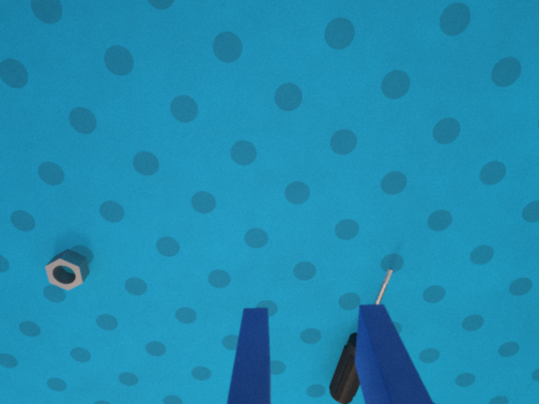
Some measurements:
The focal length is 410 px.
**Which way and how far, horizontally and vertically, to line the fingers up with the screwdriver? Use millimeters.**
37 mm to the right and 123 mm down.

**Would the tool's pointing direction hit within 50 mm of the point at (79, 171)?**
No.

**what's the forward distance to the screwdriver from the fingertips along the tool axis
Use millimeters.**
Approximately 103 mm.

